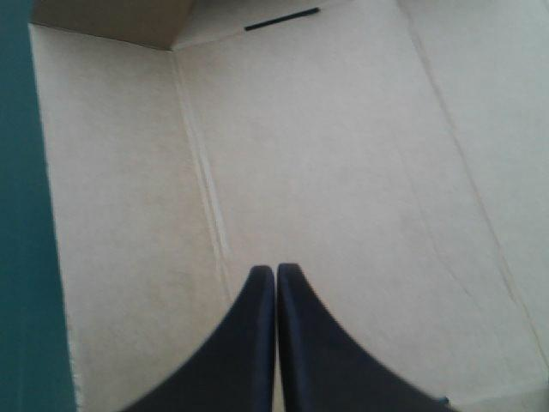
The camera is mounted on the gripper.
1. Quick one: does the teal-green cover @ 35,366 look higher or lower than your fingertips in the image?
lower
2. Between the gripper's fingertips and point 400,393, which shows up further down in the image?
point 400,393
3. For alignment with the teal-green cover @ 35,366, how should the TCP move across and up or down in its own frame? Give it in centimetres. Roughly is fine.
left by 16 and down by 14
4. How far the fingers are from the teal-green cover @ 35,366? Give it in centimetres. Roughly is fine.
25
